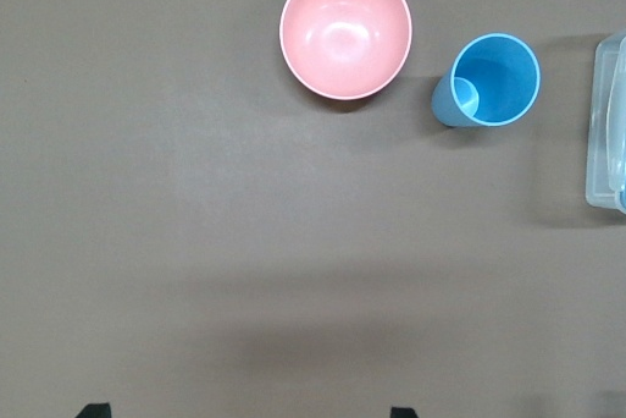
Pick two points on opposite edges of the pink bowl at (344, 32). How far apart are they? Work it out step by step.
True size ≈ 13.6 cm
Opposite edges: (280, 31), (411, 31)
Size in pixels = 411 − 280 = 131 px
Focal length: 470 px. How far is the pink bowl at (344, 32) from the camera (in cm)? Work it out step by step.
Depth = focal length × true size ÷ size in pixels = 470 × 13.6 ÷ 131 = 48.8 cm
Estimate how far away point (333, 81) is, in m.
0.523
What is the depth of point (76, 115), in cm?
54.2
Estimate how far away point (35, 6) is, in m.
0.530
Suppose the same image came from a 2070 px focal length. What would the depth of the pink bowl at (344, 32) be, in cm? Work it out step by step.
Depth = focal length × true size ÷ size in pixels = 2070 × 13.6 ÷ 131 = 214.9 cm
